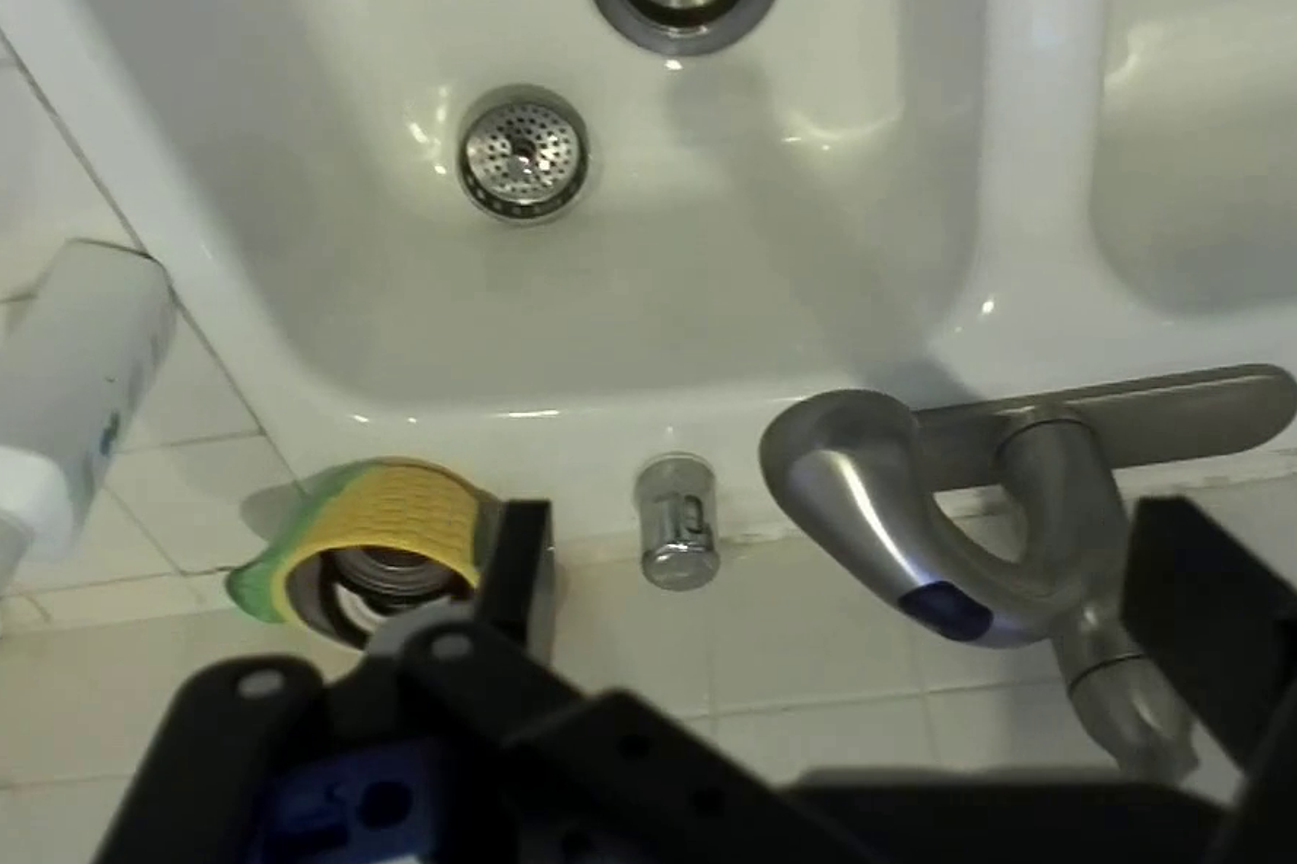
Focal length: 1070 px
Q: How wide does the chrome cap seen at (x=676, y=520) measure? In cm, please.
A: 4.1 cm
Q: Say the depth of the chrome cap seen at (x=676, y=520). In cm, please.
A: 55.4 cm
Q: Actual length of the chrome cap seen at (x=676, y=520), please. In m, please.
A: 0.075 m
